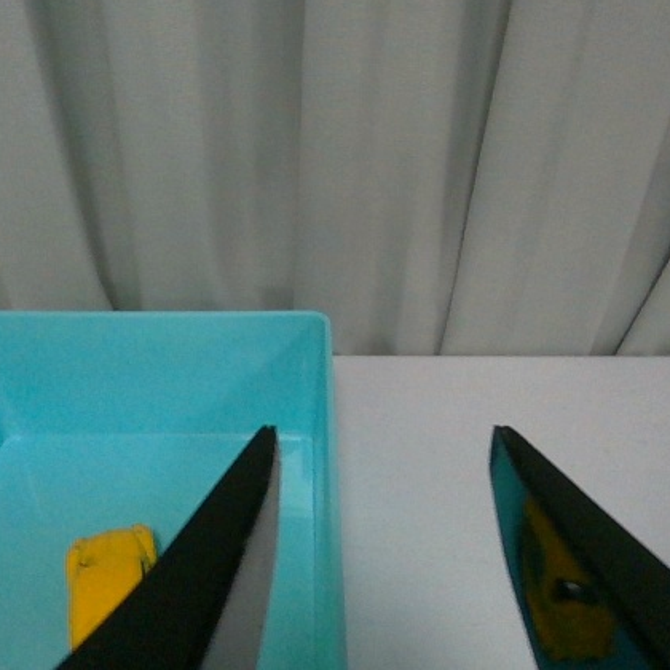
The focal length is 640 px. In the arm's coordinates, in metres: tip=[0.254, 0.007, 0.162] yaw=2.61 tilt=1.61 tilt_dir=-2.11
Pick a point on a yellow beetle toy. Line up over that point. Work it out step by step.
Yellow beetle toy: pixel (110, 583)
Spot straight below the gripper: below the picture
Gap right in the picture ≈ -0.105 m
Gap up in the picture ≈ 0.134 m
Picture right, in the arm's axes = (cos(yaw), sin(yaw)) = (cos(2.61), sin(2.61)) = (-0.862, 0.507)
Picture up, in the arm's axes = (-sin(yaw), cos(yaw)) = (-0.507, -0.862)
Move = gap right × picture right + gap up × picture up = -0.105 × (-0.862, 0.507) + 0.134 × (-0.507, -0.862) = (0.023, -0.169) m
New position = tip + move = (0.254, 0.007) + (0.023, -0.169) = (0.277, -0.162) m
Length of the move = √(0.023² + (-0.169)²) = 0.171 m
Lined up to begin with (within 0.02 m)? 0.171 ≥ 0.02, so no
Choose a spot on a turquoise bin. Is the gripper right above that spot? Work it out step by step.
Turquoise bin: pixel (323, 383)
Spot straight below the gripper: below the picture
Gap right in the picture ≈ 0.000 m
Gap up in the picture ≈ 0.223 m
Picture right, in the arm's axes = (cos(yaw), sin(yaw)) = (cos(2.61), sin(2.61)) = (-0.862, 0.507)
Picture up, in the arm's axes = (-sin(yaw), cos(yaw)) = (-0.507, -0.862)
Move = gap right × picture right + gap up × picture up = 0.000 × (-0.862, 0.507) + 0.223 × (-0.507, -0.862) = (-0.113, -0.192) m
New position = tip + move = (0.254, 0.007) + (-0.113, -0.192) = (0.141, -0.185) m
Length of the move = √((-0.113)² + (-0.192)²) = 0.223 m
Lined up (within 0.02 m)? 0.223 ≥ 0.02, so no
